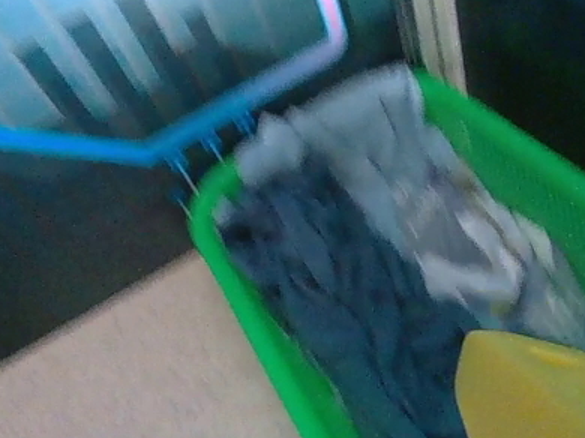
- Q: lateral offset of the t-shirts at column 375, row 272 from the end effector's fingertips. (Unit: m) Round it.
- Right 0.12 metres.
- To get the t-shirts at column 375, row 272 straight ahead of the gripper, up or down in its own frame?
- Down.
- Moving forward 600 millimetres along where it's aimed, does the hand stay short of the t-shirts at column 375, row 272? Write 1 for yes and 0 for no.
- 0
